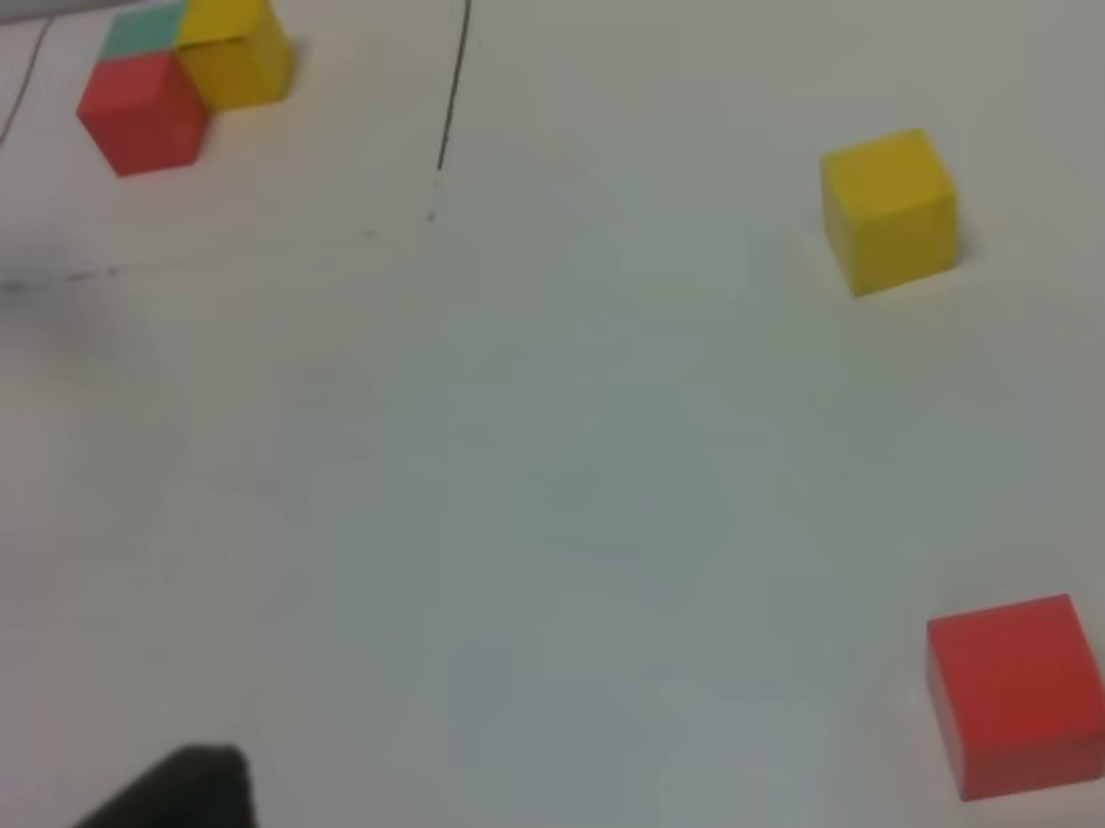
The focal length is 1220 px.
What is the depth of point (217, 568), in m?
0.411
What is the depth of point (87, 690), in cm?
38.9
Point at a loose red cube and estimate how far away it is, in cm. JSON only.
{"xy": [1021, 692], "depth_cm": 30.9}
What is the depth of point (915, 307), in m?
0.432
